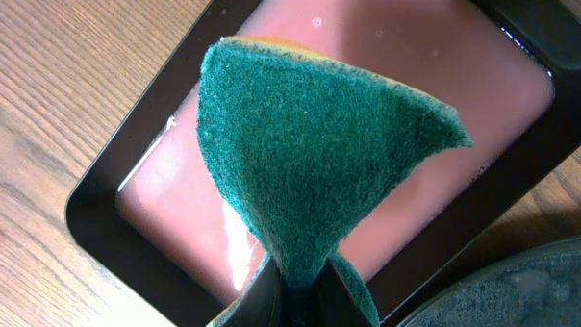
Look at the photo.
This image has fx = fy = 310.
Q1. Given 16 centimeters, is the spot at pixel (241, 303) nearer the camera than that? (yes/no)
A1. Yes.

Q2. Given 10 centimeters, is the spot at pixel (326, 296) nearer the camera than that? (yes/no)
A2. Yes.

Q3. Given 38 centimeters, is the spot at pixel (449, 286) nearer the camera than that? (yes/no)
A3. Yes.

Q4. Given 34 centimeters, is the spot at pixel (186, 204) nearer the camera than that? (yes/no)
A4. Yes.

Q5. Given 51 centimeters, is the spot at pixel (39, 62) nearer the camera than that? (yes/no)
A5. Yes.

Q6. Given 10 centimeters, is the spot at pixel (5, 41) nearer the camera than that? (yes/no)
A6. No.

